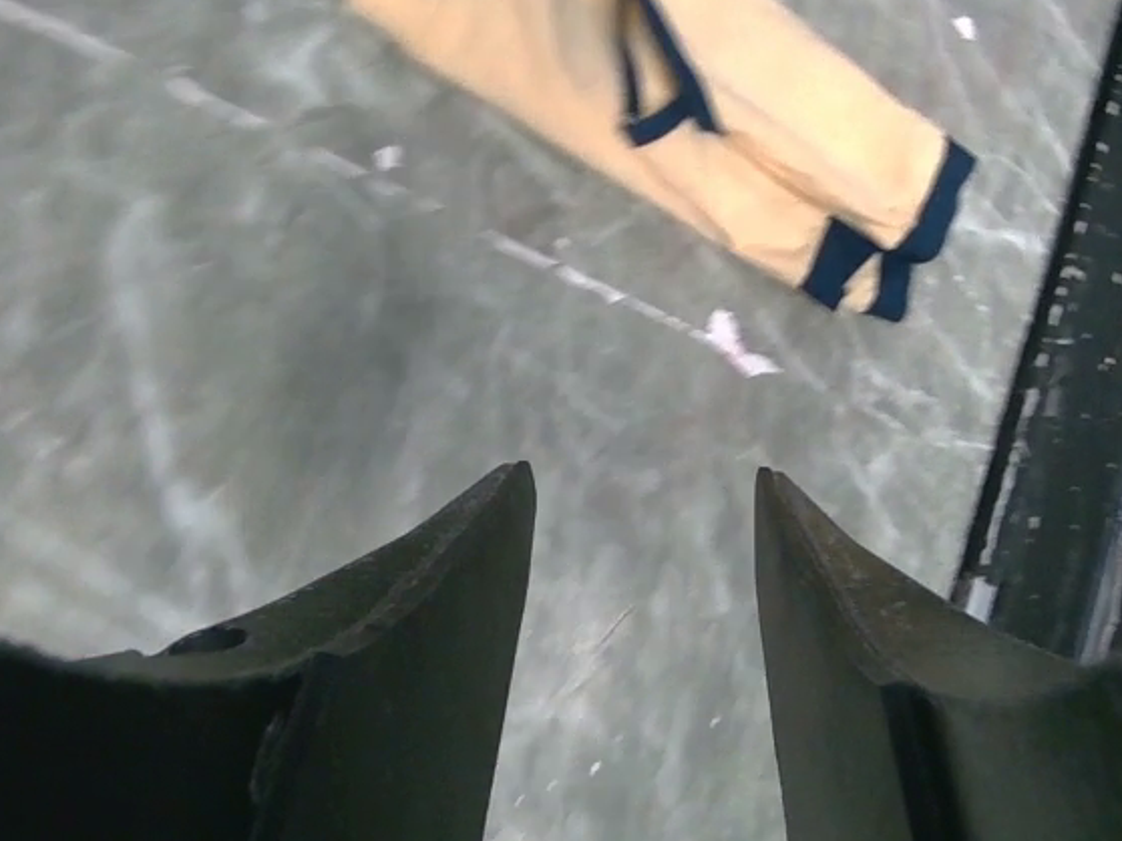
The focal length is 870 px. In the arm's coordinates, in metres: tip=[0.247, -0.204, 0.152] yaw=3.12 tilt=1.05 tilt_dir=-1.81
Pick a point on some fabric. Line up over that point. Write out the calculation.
Fabric: at (564, 3)
Spot straight below the gripper: (505, 488)
Error right in the image ≈ 0.009 m
Error up in the image ≈ 0.156 m
Image right, in the arm's axes = (cos(yaw), sin(yaw)) = (cos(3.12), sin(3.12)) = (-1.000, 0.022)
Image up, in the arm's axes = (-sin(yaw), cos(yaw)) = (-0.022, -1.000)
Move = error right · image right + error up · image up = 0.009 · (-1.000, 0.022) + 0.156 · (-0.022, -1.000) = (-0.012, -0.156) m
Goal = tip + move = (0.247, -0.204) + (-0.012, -0.156) = (0.235, -0.360) m
Length of the move = √((-0.012)² + (-0.156)²) = 0.156 m
Lined up to begin with (within 0.02 m)? 0.156 ≥ 0.02, so no
